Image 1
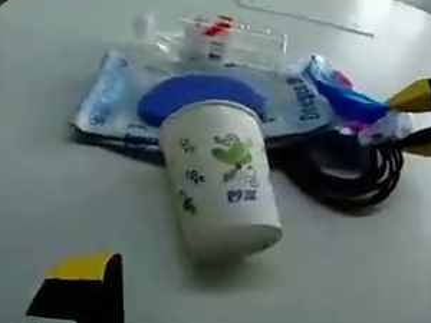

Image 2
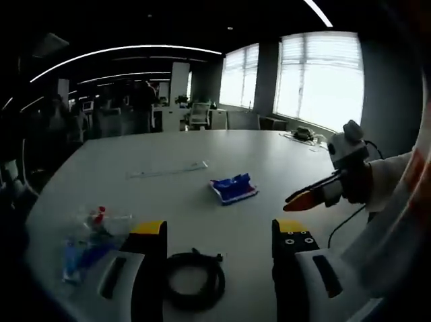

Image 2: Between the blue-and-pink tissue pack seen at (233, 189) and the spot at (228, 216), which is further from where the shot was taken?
the blue-and-pink tissue pack seen at (233, 189)
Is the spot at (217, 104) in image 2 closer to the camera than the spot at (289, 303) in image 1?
no
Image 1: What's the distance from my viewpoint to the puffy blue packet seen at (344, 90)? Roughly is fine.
266 mm
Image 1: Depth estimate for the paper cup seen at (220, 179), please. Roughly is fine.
156 mm
